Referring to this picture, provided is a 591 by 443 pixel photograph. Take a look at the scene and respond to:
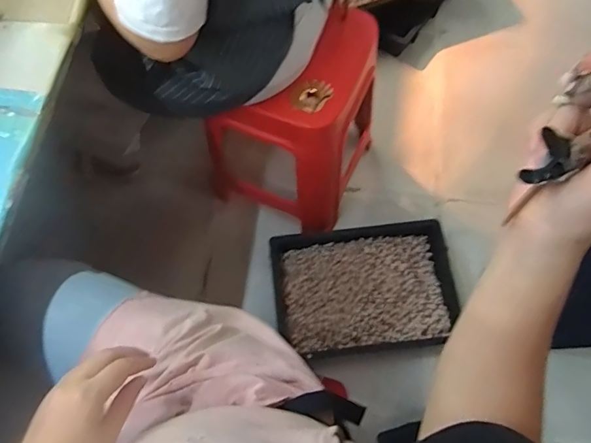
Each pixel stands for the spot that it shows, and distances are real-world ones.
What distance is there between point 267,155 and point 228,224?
9.54 inches

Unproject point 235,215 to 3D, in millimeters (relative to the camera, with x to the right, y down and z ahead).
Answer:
(-165, -17, 1232)

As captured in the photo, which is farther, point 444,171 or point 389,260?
point 444,171

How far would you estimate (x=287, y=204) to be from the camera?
1119 mm

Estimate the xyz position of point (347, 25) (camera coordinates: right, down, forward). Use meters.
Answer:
(0.097, -0.365, 0.843)

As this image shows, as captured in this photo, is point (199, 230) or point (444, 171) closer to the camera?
point (199, 230)

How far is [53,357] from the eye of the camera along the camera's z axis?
1.831 ft

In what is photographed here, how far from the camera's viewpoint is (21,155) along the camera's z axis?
1.756 ft

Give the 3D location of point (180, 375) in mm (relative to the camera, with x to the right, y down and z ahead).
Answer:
(-133, 179, 526)

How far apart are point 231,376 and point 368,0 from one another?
124.8cm

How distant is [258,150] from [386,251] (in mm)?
470

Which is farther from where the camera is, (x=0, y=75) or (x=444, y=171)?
(x=444, y=171)

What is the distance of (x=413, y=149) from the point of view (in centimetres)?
140.0

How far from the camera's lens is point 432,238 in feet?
3.965

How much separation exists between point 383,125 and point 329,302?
24.02 inches

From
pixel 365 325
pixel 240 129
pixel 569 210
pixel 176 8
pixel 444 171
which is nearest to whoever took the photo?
pixel 569 210

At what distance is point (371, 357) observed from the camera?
1144mm

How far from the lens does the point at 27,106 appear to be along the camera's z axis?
1.811 ft

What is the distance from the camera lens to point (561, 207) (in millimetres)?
277

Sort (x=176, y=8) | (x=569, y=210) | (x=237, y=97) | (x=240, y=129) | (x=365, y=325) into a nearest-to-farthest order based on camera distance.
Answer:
(x=569, y=210) < (x=176, y=8) < (x=237, y=97) < (x=240, y=129) < (x=365, y=325)

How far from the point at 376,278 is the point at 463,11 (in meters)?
0.888

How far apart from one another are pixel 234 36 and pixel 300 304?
2.369 ft

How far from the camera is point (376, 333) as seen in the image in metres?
1.127
